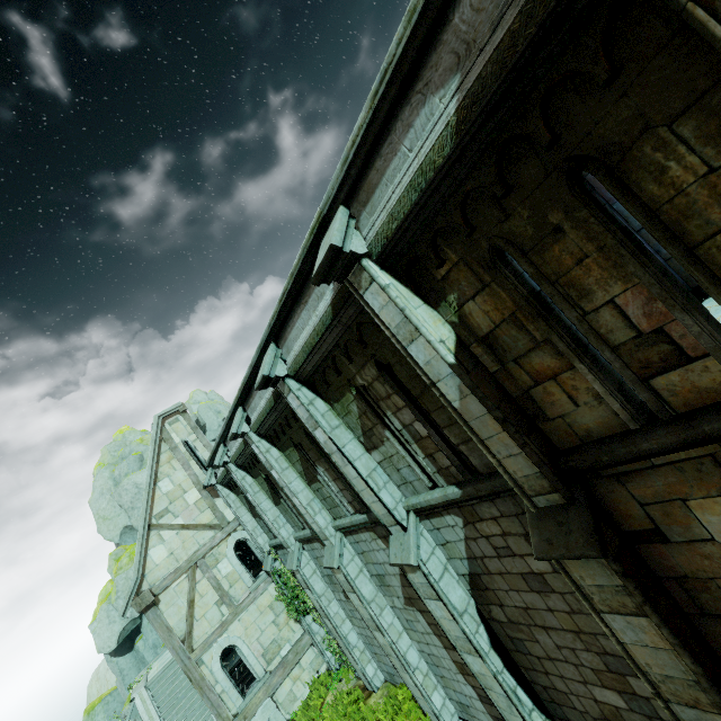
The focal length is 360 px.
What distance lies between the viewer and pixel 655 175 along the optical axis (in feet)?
9.36

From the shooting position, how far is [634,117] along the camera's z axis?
278 centimetres

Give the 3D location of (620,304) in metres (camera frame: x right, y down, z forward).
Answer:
(2.45, -0.53, 3.40)

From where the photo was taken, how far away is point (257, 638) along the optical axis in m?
14.7

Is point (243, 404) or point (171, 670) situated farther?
point (171, 670)

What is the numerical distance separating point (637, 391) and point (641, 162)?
212cm

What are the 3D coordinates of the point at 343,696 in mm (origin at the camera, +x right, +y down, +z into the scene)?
(-601, 11573, 12406)

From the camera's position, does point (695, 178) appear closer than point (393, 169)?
Yes

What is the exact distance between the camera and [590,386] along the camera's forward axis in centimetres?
392

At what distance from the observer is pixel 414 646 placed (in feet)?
31.1

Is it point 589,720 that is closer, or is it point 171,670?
point 589,720

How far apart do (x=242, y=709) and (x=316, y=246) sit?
17171 mm

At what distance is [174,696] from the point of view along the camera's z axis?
58.7 ft

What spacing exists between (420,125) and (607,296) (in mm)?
2535

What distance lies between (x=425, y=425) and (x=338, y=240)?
10.6 feet

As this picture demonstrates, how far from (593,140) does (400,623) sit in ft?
36.3

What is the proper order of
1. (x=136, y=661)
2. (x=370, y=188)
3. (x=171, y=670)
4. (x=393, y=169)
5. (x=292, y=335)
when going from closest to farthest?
(x=393, y=169)
(x=370, y=188)
(x=292, y=335)
(x=171, y=670)
(x=136, y=661)

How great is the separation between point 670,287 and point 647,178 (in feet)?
3.09

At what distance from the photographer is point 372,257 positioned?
464 centimetres

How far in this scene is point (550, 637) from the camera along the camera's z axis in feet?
19.1

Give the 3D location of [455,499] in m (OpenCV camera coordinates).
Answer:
(1.60, 2.34, 6.05)

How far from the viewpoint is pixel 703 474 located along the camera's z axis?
139 inches

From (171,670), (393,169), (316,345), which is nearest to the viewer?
(393,169)
